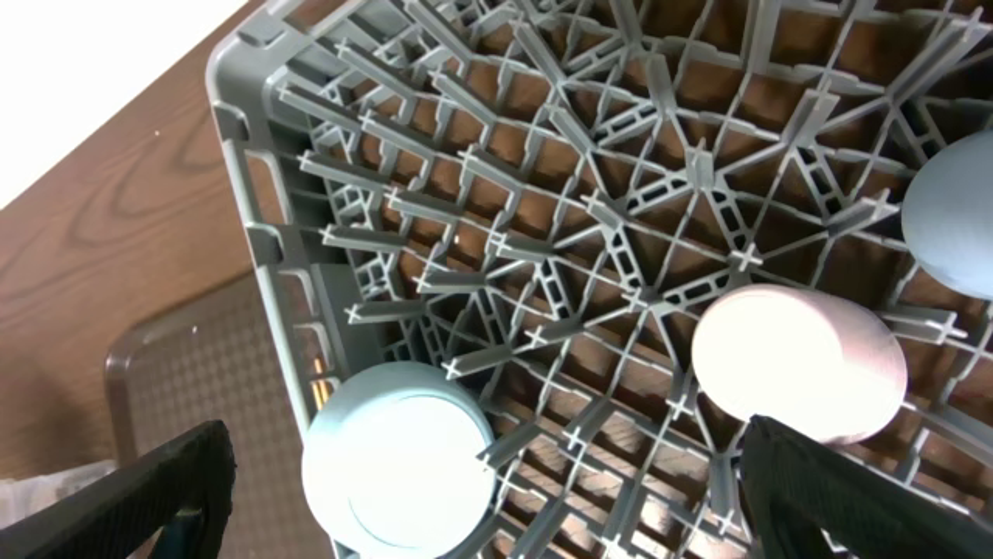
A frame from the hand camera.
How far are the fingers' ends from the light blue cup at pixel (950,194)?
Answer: Approximately 23.2cm
